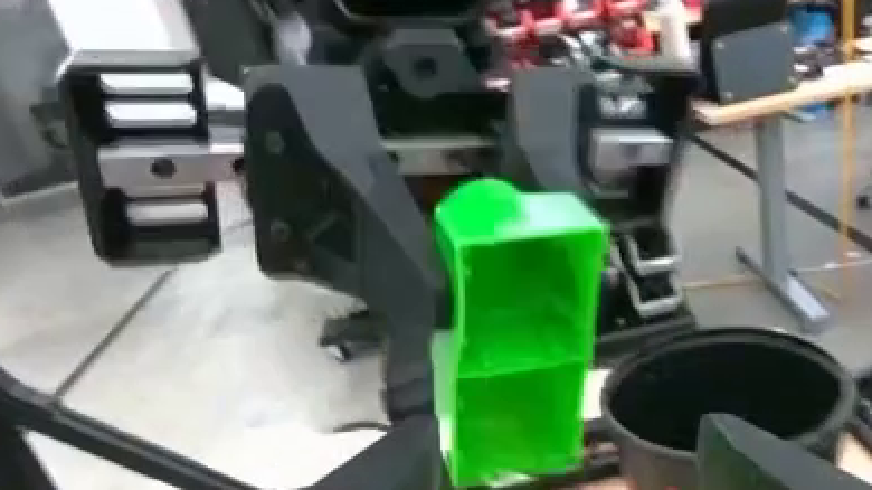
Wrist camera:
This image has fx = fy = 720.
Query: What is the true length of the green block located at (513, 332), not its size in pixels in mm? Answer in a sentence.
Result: The estimate for the length of the green block located at (513, 332) is 64 millimetres.
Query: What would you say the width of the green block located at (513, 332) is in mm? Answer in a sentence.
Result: The green block located at (513, 332) measures 32 millimetres across.
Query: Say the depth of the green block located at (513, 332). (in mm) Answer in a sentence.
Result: From the viewpoint of this photo, the green block located at (513, 332) is 151 millimetres away.
